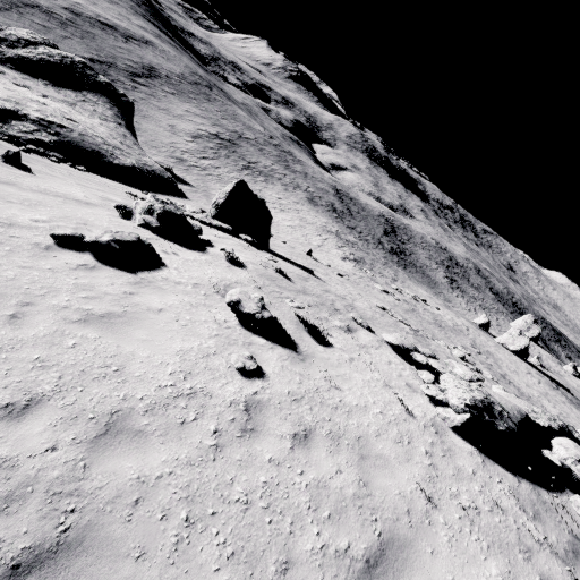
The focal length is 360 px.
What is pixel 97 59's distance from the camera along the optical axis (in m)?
55.2

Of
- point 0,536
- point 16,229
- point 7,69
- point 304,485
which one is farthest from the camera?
point 7,69

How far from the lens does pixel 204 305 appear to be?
8.52 meters

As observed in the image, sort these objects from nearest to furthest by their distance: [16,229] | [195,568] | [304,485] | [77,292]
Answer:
[195,568]
[304,485]
[77,292]
[16,229]

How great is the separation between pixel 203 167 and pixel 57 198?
37633mm

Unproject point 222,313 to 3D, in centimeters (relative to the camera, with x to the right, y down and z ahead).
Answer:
(-162, 55, 852)

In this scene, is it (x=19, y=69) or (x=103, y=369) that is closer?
(x=103, y=369)

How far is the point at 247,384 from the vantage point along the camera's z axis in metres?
6.66

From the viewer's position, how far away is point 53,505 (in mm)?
3900

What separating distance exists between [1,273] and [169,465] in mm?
5099

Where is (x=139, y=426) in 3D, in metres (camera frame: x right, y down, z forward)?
(-2.16, 1.95, 5.10)

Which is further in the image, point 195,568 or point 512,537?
point 512,537

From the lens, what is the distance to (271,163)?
65.9 m

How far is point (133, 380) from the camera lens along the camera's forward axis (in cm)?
573

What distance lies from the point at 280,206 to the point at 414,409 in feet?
135

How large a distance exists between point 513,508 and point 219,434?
5529 millimetres

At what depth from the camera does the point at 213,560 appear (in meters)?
4.19

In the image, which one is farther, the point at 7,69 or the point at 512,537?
the point at 7,69

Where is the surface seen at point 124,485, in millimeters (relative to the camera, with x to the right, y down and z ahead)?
(-2053, 2406, 4370)

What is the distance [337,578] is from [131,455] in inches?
122

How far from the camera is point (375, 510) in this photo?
5.65 metres

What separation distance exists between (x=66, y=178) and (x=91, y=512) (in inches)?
552

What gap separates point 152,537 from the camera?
4.08 meters
